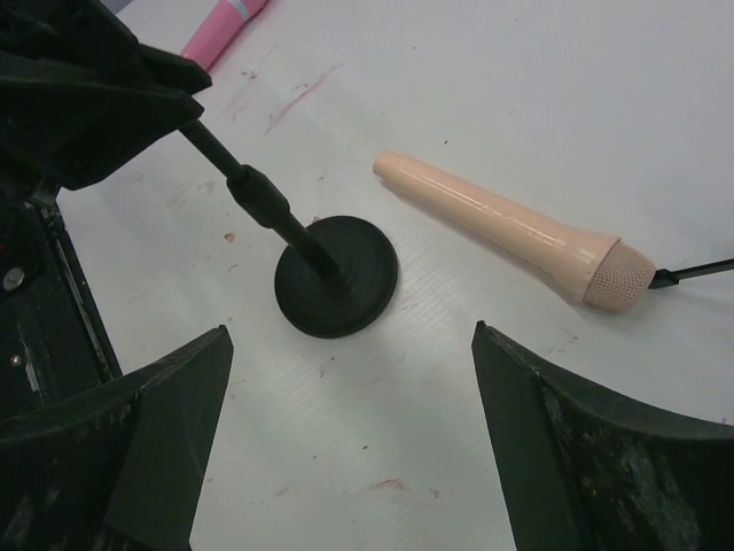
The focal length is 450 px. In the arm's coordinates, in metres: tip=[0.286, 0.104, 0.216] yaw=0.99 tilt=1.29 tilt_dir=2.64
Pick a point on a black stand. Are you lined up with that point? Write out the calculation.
Black stand: at (337, 266)
Where the gripper would land if it went straight down: (439, 411)
Offset right in the image ~ -0.073 m
Offset up in the image ~ 0.118 m
Image right, in the arm's axes = (cos(yaw), sin(yaw)) = (cos(0.99), sin(0.99)) = (0.549, 0.836)
Image up, in the arm's axes = (-sin(yaw), cos(yaw)) = (-0.836, 0.549)
Move = offset right * image right + offset up * image up = -0.073 * (0.549, 0.836) + 0.118 * (-0.836, 0.549) = (-0.139, 0.004) m
Target = tip + move = (0.286, 0.104) + (-0.139, 0.004) = (0.147, 0.108) m
Length of the move = sqrt((-0.139)**2 + 0.004**2) = 0.139 m
Lined up (within 0.02 m)? 0.139 >= 0.02, so no
